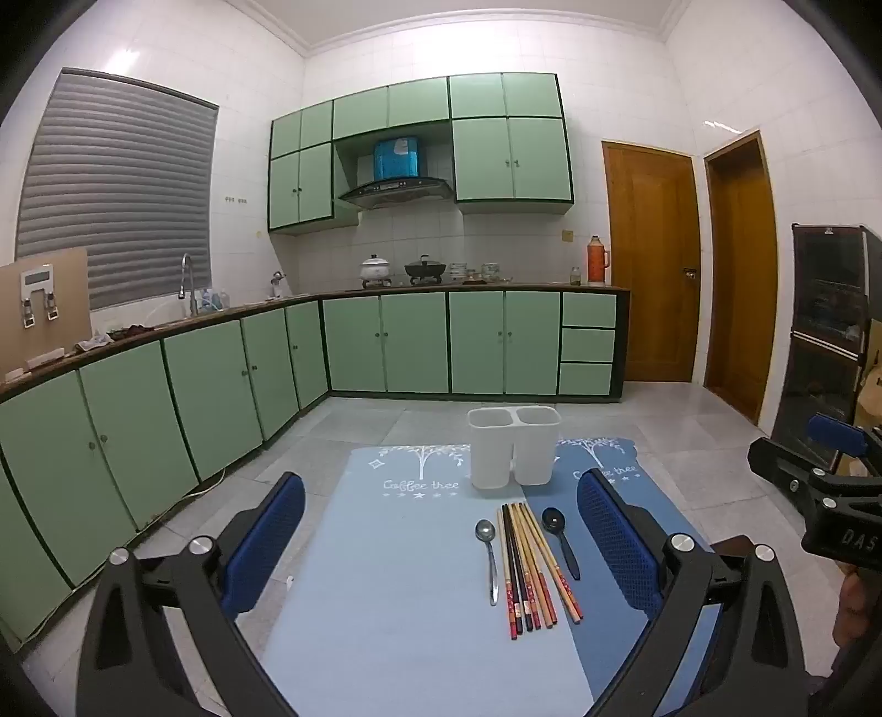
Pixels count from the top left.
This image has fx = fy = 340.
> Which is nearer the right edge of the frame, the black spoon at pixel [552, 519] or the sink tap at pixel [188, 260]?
the black spoon
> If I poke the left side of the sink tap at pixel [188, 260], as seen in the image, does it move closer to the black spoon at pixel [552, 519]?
yes
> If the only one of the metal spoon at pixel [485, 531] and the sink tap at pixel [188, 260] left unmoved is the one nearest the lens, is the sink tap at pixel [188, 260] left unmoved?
no
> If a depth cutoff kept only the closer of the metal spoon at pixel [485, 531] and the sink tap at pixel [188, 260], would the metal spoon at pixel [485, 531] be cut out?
no
